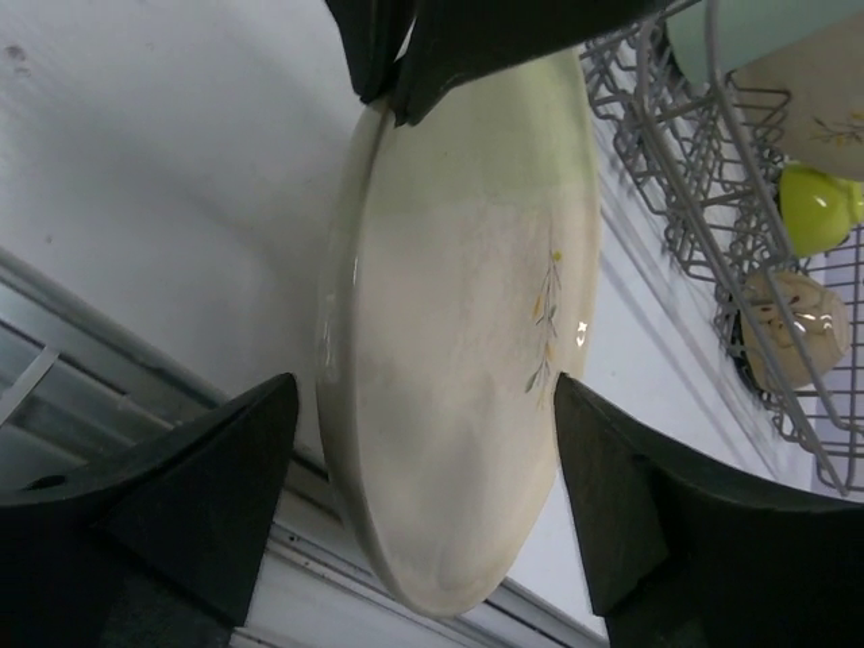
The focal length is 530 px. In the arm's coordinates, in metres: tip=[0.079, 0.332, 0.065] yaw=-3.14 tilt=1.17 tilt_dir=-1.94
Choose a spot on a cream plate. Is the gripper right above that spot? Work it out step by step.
Cream plate: at (461, 277)
Spot straight below the gripper: (421, 387)
Error right in the image: about 0.017 m
Error up in the image: about 0.035 m
Image right, in the arm's axes = (cos(yaw), sin(yaw)) = (cos(-3.14), sin(-3.14)) = (-1.000, -0.002)
Image up, in the arm's axes = (-sin(yaw), cos(yaw)) = (0.002, -1.000)
Move = error right * image right + error up * image up = 0.017 * (-1.000, -0.002) + 0.035 * (0.002, -1.000) = (-0.017, -0.035) m
Goal = tip + move = (0.079, 0.332) + (-0.017, -0.035) = (0.062, 0.297) m
Length of the move = sqrt((-0.017)^2 + (-0.035)^2) = 0.039 m
Lined up (within 0.02 m)? 0.039 >= 0.02, so no
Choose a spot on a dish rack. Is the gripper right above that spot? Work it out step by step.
Dish rack: at (704, 162)
Spot straight below the gripper: (421, 387)
Error right in the image: about 0.354 m
Error up in the image: about 0.201 m
Image right, in the arm's axes = (cos(yaw), sin(yaw)) = (cos(-3.14), sin(-3.14)) = (-1.000, -0.002)
Image up, in the arm's axes = (-sin(yaw), cos(yaw)) = (0.002, -1.000)
Move = error right * image right + error up * image up = 0.354 * (-1.000, -0.002) + 0.201 * (0.002, -1.000) = (-0.354, -0.202) m
Goal = tip + move = (0.079, 0.332) + (-0.354, -0.202) = (-0.275, 0.130) m
Length of the move = sqrt((-0.354)^2 + (-0.202)^2) = 0.408 m
Lined up (within 0.02 m)? 0.408 >= 0.02, so no
